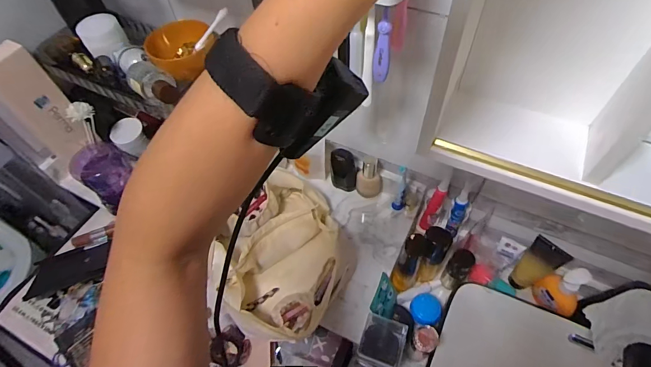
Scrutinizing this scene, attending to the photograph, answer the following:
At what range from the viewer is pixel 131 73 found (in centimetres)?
58.8

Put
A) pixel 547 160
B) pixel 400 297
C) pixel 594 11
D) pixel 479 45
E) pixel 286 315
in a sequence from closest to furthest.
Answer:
pixel 594 11, pixel 479 45, pixel 547 160, pixel 286 315, pixel 400 297

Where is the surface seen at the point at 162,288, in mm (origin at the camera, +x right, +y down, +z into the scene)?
(-92, 60, 207)

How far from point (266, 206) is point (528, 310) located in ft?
1.761

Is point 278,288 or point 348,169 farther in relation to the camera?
point 348,169

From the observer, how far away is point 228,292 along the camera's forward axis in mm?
604

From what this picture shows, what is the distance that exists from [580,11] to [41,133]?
869mm

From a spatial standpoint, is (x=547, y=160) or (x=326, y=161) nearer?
(x=547, y=160)

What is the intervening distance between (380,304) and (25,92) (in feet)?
2.297

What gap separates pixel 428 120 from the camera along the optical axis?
399 mm

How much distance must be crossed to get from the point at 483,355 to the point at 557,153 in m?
0.453

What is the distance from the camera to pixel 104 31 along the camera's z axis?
0.617 meters

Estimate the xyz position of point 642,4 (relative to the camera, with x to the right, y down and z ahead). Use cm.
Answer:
(29.2, -16.4, 33.5)

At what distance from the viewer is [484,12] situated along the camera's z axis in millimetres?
399

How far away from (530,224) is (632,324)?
7.56 inches

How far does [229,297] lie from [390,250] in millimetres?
295

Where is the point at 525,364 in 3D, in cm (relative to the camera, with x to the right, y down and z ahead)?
(37.8, 34.1, 69.0)

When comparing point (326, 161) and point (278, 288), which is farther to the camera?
point (326, 161)

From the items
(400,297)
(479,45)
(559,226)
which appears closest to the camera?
(479,45)

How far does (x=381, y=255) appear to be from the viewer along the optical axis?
2.203 feet

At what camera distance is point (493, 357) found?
0.714m

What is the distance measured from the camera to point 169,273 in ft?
0.687

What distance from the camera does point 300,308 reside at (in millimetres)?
561
